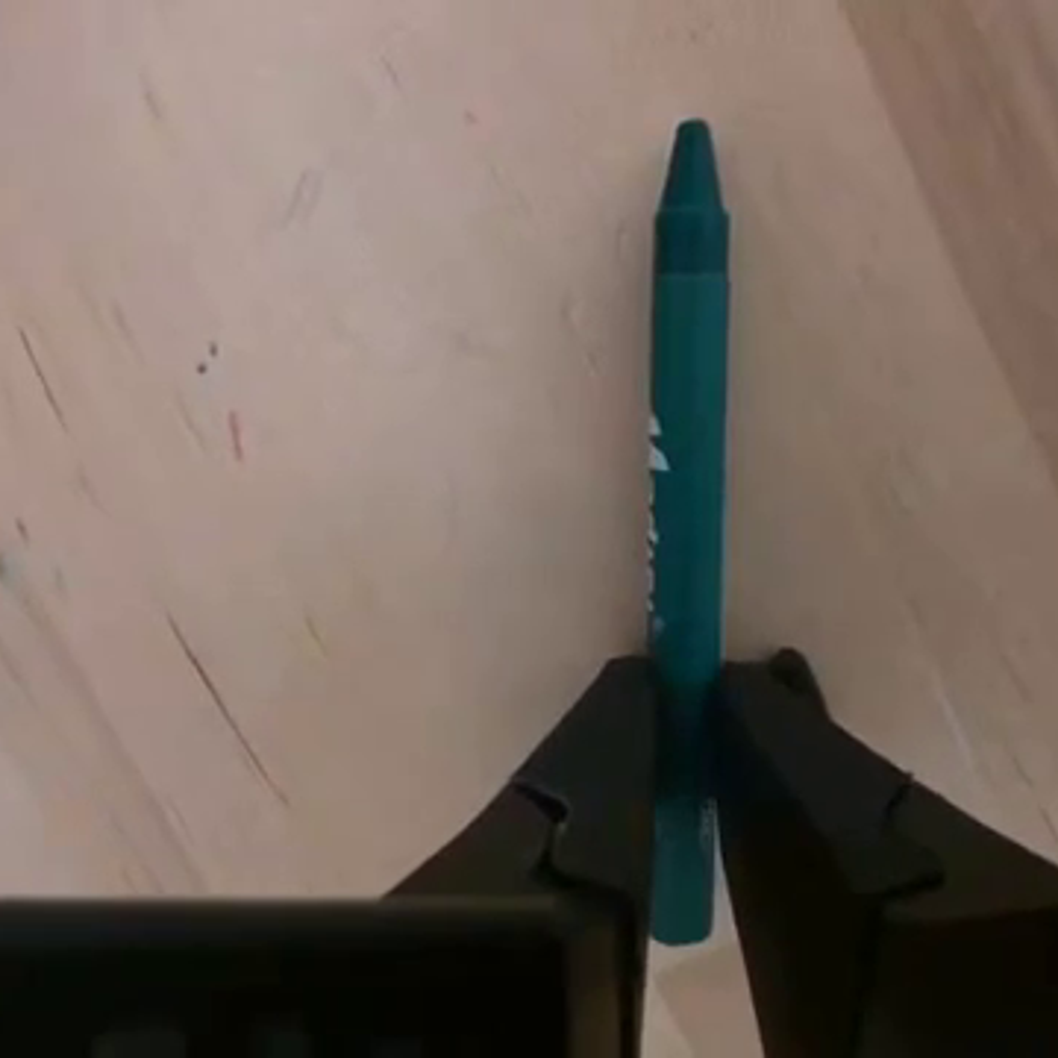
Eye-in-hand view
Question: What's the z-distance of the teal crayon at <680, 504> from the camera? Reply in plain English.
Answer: Maybe 9.6 centimetres.

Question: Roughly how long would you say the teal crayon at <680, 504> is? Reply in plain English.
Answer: Approximately 8.6 centimetres.

